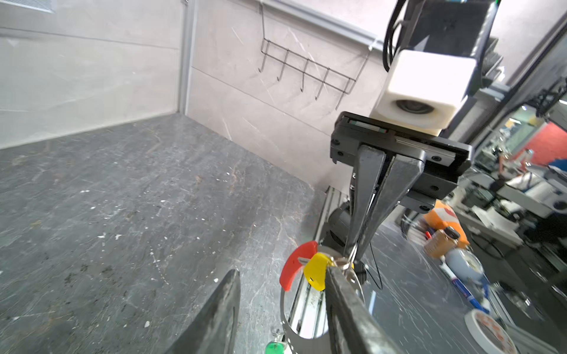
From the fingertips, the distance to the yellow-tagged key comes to 70 mm.
